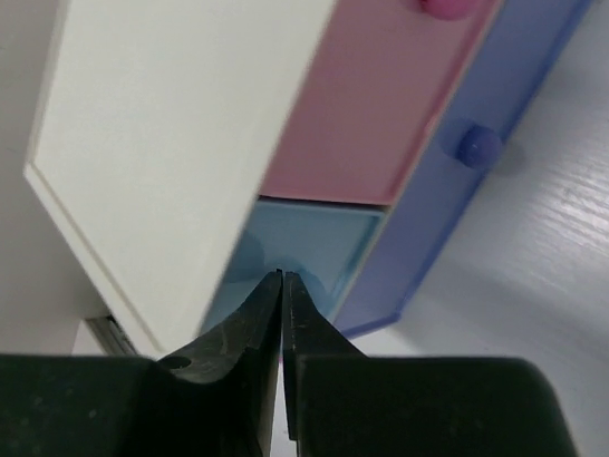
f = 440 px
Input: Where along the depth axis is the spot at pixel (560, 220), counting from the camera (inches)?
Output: 8.3 inches
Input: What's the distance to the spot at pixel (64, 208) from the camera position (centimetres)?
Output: 19.9 centimetres
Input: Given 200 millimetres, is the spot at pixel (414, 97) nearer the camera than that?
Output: Yep
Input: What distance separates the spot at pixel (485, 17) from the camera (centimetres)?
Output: 15.1 centimetres
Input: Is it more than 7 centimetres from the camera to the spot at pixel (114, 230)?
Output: Yep
